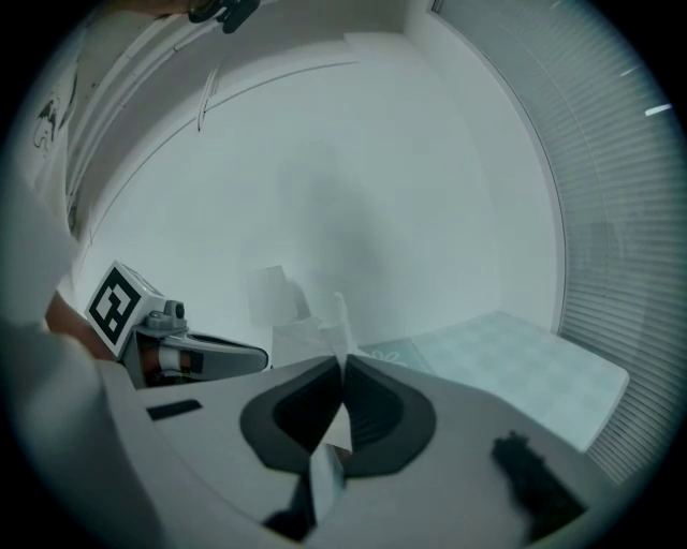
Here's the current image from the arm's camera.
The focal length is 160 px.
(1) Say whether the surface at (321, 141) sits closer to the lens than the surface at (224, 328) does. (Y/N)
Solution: Y.
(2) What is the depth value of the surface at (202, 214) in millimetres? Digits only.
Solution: 584
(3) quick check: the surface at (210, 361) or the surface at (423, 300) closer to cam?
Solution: surface at (210, 361)
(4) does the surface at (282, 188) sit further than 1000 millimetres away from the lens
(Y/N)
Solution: N.
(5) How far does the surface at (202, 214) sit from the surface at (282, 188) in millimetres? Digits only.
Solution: 422
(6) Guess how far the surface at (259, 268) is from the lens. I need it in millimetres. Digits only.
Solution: 601
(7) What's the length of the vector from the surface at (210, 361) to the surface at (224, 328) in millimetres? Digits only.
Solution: 697
